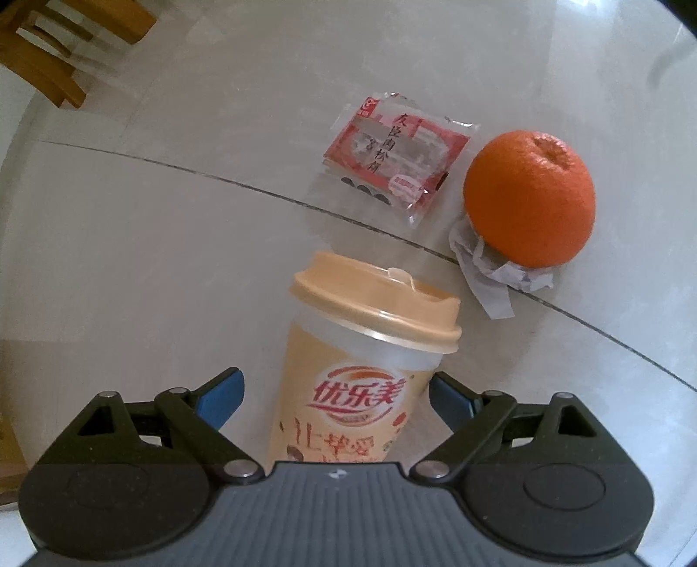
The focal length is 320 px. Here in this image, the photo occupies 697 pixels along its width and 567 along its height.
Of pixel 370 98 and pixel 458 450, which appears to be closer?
pixel 458 450

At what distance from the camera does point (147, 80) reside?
11.70 inches

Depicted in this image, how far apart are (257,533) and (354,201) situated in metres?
0.19

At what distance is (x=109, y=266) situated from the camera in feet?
0.88

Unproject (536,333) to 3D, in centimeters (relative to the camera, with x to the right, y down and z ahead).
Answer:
(11.0, 2.0, 15.5)

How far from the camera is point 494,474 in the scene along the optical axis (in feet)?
0.17

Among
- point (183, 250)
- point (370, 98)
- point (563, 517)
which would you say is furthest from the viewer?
point (183, 250)

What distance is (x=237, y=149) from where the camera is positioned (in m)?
0.23

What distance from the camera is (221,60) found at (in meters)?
0.25

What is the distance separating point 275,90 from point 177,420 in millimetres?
251

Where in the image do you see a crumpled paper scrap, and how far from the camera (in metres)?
(492, 272), 0.151 metres

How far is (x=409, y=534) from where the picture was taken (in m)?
0.04

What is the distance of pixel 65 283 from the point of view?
303mm

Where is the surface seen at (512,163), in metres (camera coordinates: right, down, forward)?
(0.082, -0.063, 0.126)

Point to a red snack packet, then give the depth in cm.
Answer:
(394, 152), 18.3 cm

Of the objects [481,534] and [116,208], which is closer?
[481,534]

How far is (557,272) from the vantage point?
0.506ft

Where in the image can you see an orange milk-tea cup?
(361, 362)

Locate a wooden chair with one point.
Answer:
[52,47]

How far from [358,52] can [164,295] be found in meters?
0.25

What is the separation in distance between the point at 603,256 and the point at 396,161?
14.2 centimetres
